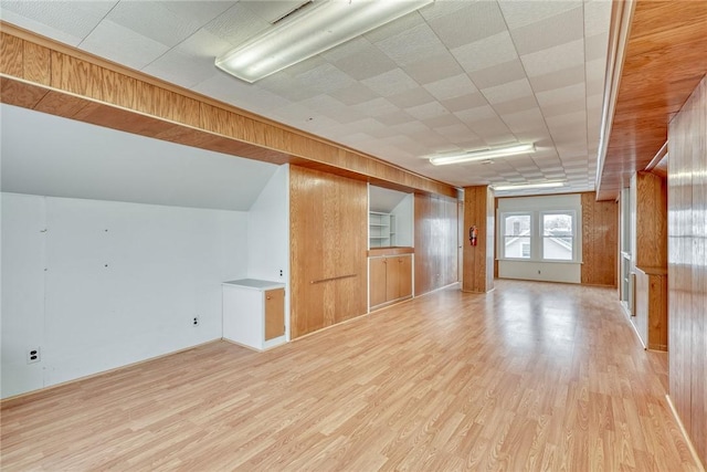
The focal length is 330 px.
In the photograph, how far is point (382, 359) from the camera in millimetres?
3666

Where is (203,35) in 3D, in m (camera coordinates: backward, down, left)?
(-2.05, -1.25, 0.94)

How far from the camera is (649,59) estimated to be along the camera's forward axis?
5.33 ft

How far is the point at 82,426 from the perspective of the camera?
2432 millimetres

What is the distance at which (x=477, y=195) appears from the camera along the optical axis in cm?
805

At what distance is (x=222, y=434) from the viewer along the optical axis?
2.31m

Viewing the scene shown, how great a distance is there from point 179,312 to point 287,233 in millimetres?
1617

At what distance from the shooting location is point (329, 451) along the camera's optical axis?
2123mm

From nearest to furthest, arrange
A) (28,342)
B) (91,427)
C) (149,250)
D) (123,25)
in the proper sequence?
(123,25) → (91,427) → (28,342) → (149,250)

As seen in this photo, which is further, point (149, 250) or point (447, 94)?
point (149, 250)

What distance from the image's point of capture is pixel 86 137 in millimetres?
2781

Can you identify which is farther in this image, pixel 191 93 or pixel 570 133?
pixel 570 133

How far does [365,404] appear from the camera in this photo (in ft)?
8.90

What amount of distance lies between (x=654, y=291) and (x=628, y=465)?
8.91 ft

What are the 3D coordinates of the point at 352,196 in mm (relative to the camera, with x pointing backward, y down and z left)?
(-5426, -657, 9)

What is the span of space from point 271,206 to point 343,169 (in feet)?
3.74

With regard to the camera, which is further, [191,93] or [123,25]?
[191,93]

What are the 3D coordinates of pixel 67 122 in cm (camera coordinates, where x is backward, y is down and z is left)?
(-258, -90, 225)

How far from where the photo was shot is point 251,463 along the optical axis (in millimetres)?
2016

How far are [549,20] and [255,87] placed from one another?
7.03ft

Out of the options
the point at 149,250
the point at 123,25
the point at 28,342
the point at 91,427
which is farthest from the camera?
the point at 149,250

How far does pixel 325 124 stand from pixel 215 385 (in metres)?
2.89

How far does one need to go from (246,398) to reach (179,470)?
878mm
